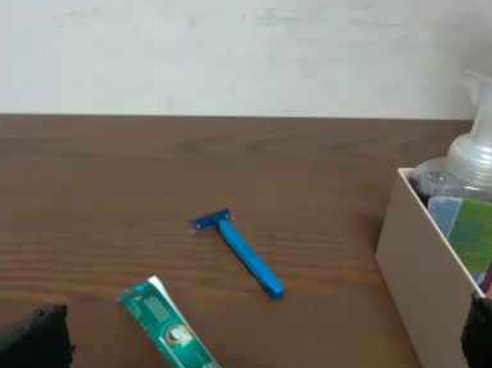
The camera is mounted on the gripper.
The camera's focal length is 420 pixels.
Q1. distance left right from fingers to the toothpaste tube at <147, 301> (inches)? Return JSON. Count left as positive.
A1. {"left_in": 3.1}

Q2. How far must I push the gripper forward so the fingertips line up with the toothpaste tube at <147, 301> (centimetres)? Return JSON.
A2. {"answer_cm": 15.8}

